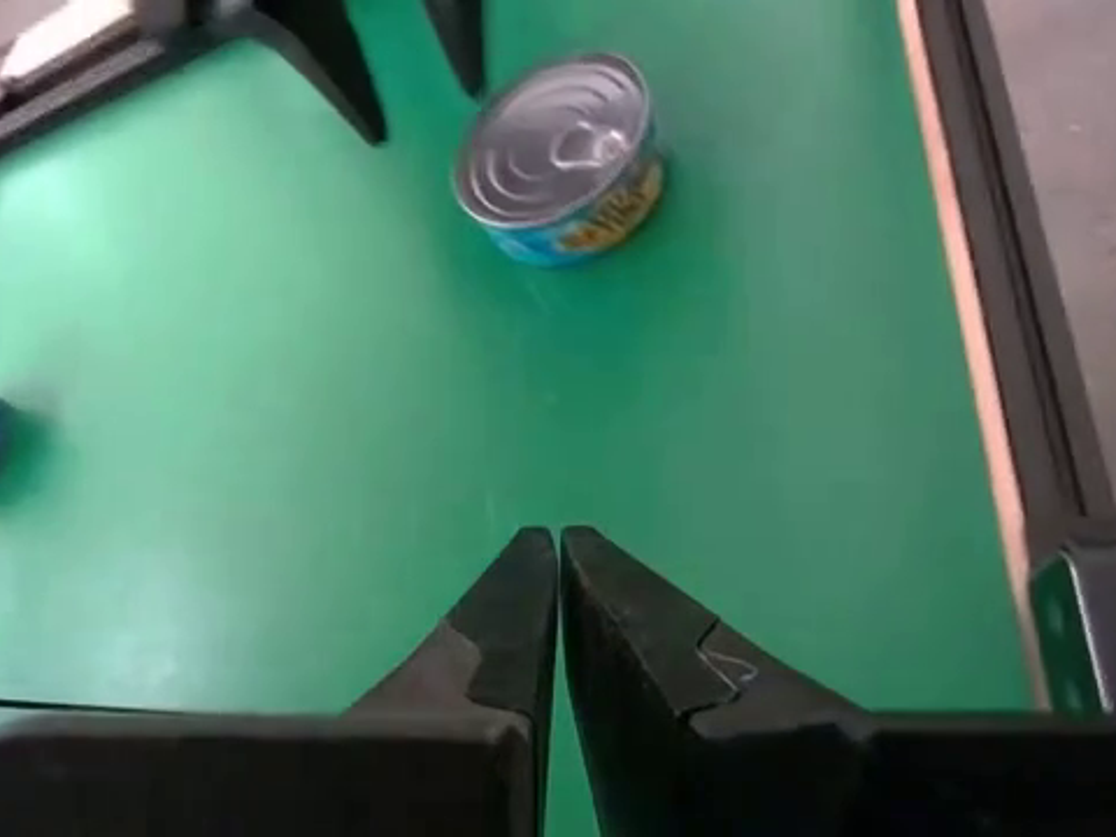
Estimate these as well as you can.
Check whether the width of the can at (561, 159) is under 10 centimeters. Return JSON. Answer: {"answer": true}
